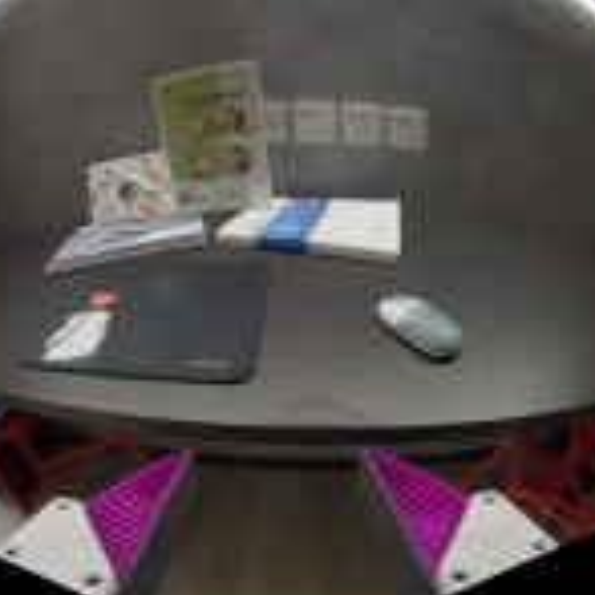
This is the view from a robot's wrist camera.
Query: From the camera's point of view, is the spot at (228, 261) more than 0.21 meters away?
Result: yes
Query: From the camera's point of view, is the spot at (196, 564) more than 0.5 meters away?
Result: yes
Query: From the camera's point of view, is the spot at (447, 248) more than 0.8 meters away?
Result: no
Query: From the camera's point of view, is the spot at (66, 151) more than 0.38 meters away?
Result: yes
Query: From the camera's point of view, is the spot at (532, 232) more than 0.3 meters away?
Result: yes
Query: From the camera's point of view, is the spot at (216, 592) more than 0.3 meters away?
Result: yes
